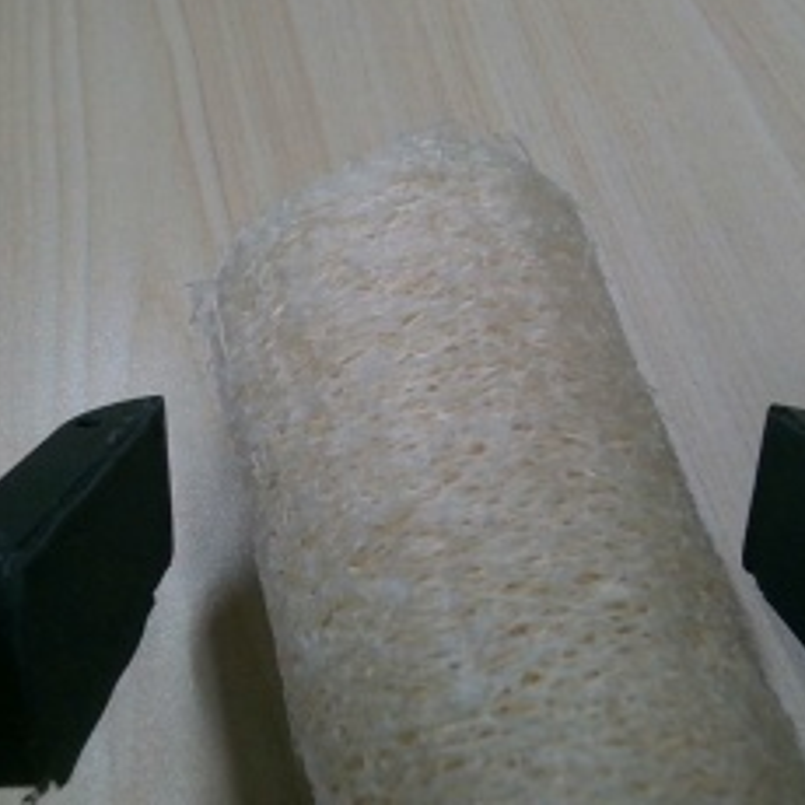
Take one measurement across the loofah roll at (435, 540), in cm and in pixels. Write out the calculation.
True size: about 4.4 cm
Opposite edges: (267, 611), (667, 444)
Size in pixels = sqrt((667 - 267)^2 + (611 - 444)^2) = 433 px
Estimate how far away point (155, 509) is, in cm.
8.8
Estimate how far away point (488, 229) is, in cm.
7.9
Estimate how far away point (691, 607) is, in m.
0.067
